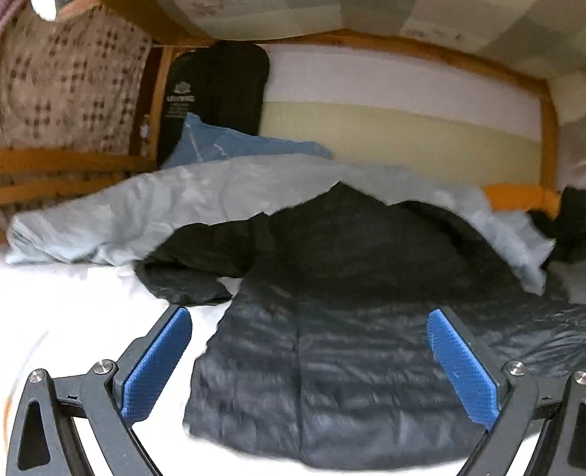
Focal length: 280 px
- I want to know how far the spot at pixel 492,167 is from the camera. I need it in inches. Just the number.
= 40.3
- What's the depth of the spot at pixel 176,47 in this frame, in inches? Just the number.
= 41.1
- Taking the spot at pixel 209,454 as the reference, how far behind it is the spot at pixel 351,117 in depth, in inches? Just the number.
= 35.4
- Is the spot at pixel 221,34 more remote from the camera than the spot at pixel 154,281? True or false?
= True
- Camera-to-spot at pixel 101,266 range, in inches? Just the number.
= 19.0
